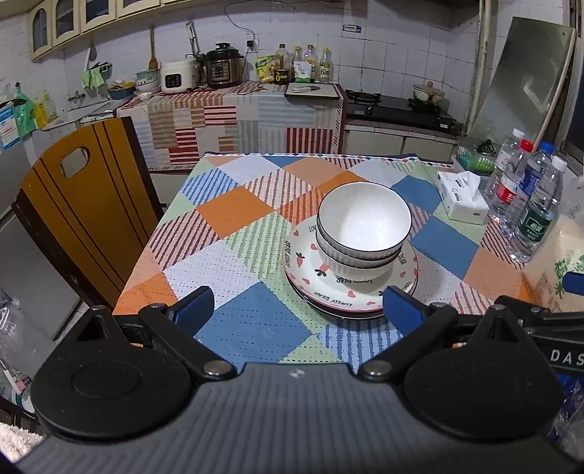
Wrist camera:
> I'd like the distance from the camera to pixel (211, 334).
It's about 33.5 cm away.
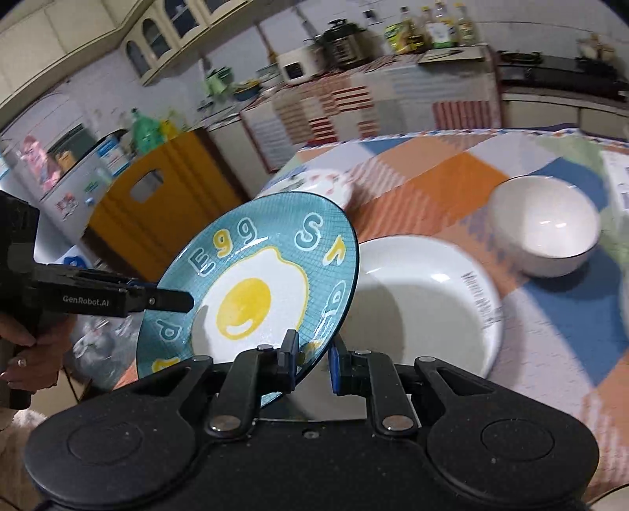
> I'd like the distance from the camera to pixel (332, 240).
It's about 18.0 cm away.
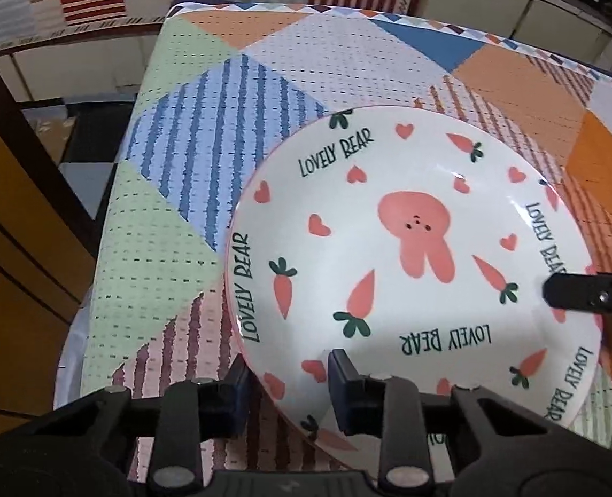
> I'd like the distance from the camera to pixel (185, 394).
It's about 9.1 cm away.
